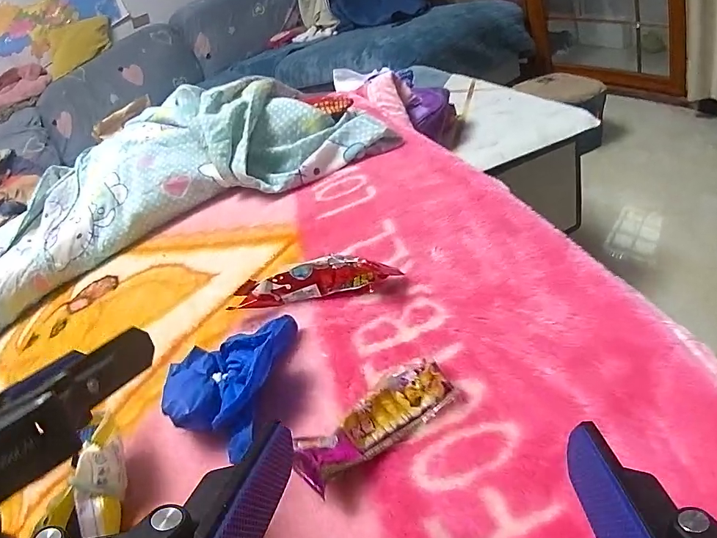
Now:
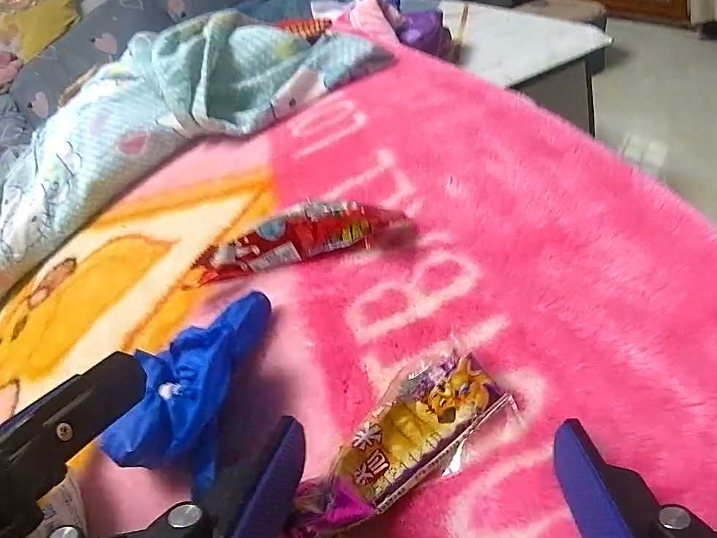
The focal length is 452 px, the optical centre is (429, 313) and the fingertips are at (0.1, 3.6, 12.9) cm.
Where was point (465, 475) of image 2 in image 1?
[425, 441]
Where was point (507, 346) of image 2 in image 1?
[461, 363]
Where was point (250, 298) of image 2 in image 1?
[283, 319]
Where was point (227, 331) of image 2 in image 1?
[271, 336]
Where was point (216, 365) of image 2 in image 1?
[261, 359]
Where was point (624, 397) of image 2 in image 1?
[537, 397]
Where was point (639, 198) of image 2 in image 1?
[569, 267]
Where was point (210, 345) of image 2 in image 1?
[257, 346]
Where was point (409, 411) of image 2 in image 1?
[391, 396]
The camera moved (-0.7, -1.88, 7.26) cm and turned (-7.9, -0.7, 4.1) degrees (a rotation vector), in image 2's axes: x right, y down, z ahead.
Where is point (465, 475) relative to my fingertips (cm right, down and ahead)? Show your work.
In image 1: (425, 441)
Lens distortion: small
With the camera's turn undone = (425, 441) rotated by (7.9, 0.7, -4.1) degrees = (437, 376)
Disparity in y = 376 - 475 = -99 px
Pixels from centre = 376 - 313 = 63 px
Depth = (focal length * move down - pixels from centre * move ahead) / disparity = (452 * (-1.88) - 63 * 7.26) / (-99) = (-849.76 - 457.38) / (-99) = -1307.14 / (-99) = 13.2 cm
Right of the camera ~ 1.1 cm
Down from the camera ~ 5.0 cm
From the fingertips = (right, down, depth) - fingertips = (1.1, 5.0, 13.2) - (0.1, 3.6, 12.9) = (1.0, 1.4, 0.3) cm
Between the fingers? maybe
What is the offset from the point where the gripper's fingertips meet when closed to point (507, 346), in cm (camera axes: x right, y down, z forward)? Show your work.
In image 1: (461, 363)
Lens distortion: small
With the camera's turn undone = (461, 363) rotated by (7.9, 0.7, -4.1) degrees = (468, 298)
Disparity in y = 298 - 346 = -48 px
Pixels from centre = 298 - 313 = -15 px
Depth = (focal length * move down - pixels from centre * move ahead) / disparity = (452 * (-1.88) - (-15) * 7.26) / (-48) = (-849.76 - (-108.9)) / (-48) = -740.86 / (-48) = 15.4 cm
Right of the camera = (x - centre x) * depth / focal length = (507 - 429) * 15.4 / 452 = 2.7 cm
Down from the camera = (y - centre y) * depth / focal length = (346 - 313) * 15.4 / 452 = 1.1 cm
From the fingertips = (right, down, depth) - fingertips = (2.7, 1.1, 15.4) - (0.1, 3.6, 12.9) = (2.6, -2.5, 2.5) cm
Between the fingers? no
